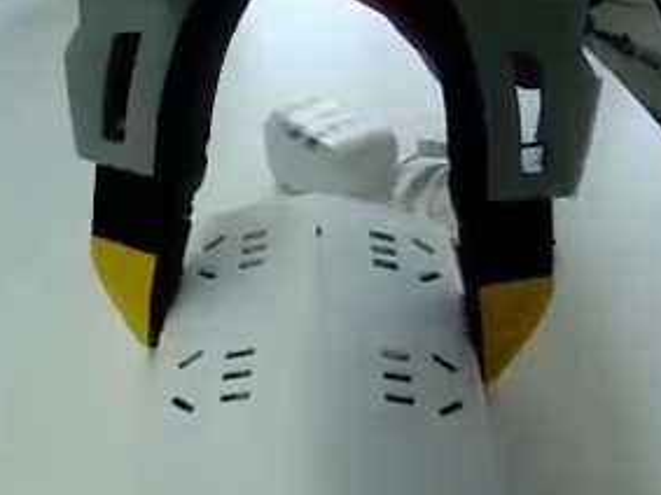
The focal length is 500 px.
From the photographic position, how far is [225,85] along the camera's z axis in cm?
31.6

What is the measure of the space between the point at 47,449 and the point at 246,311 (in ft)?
0.258

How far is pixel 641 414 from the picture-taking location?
0.471ft

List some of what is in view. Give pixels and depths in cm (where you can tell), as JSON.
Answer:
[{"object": "white power strip", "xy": [311, 472], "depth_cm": 9.6}, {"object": "coiled white cable", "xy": [428, 180]}, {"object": "small white charger", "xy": [323, 148], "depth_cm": 18.9}]

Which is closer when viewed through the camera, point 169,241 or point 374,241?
point 169,241

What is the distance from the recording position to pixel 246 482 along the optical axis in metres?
0.095

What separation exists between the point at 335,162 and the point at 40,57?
405mm

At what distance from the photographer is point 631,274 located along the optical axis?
19.7 centimetres

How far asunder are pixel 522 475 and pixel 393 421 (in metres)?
0.054

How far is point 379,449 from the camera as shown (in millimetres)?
102

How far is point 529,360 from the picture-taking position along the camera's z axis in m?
0.159

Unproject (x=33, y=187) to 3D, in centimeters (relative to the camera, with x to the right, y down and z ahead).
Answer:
(-15.7, -4.0, 23.2)

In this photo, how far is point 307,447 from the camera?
100mm

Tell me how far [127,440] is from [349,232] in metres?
0.093

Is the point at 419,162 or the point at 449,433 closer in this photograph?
the point at 449,433

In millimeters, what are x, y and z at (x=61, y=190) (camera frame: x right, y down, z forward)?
(-137, -36, 229)

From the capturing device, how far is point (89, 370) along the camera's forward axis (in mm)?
149

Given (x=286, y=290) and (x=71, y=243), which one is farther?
(x=71, y=243)
